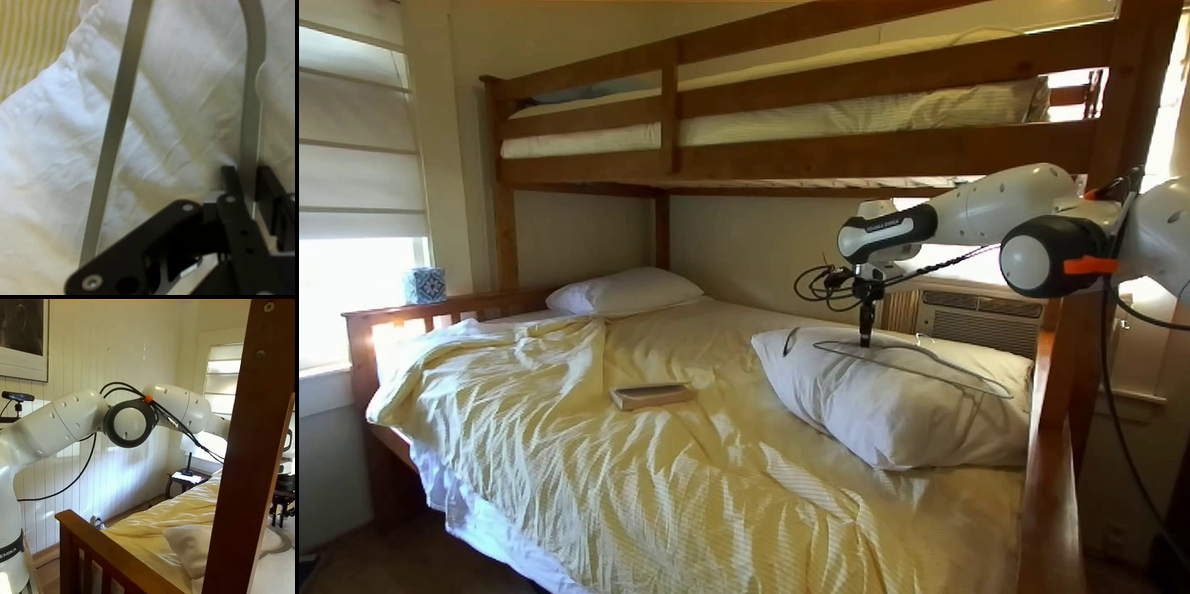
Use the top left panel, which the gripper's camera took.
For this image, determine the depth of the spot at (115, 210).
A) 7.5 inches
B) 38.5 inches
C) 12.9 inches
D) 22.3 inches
A
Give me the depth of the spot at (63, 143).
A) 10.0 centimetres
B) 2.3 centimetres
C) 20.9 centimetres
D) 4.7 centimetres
C
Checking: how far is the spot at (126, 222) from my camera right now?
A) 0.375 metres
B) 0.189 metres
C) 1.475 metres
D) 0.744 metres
B
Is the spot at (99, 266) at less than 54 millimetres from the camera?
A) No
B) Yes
A
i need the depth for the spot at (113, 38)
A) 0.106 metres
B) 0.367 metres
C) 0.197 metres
C
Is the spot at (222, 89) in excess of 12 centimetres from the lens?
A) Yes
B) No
A
